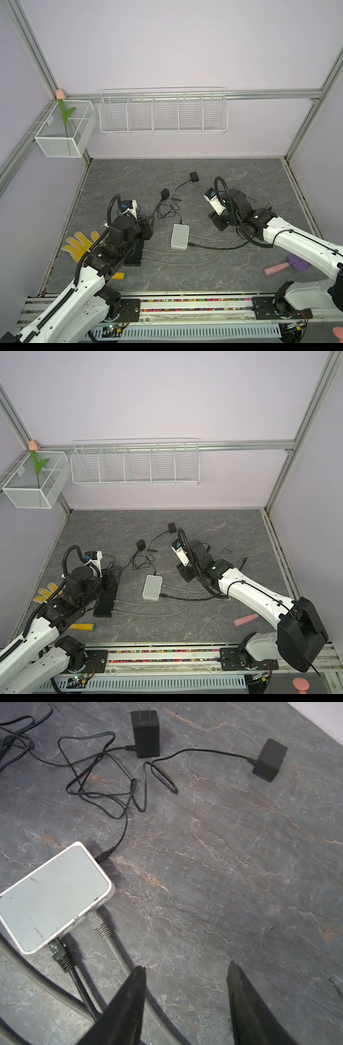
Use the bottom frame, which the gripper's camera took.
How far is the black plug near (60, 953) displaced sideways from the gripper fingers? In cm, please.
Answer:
12.9 centimetres to the left
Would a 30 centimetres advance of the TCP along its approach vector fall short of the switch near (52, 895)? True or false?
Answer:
false
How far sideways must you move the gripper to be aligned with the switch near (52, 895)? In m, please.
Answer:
0.143 metres to the left
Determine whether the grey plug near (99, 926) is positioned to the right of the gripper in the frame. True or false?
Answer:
false
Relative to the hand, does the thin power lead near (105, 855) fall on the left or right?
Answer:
left
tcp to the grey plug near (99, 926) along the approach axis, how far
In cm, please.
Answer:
10.1 centimetres
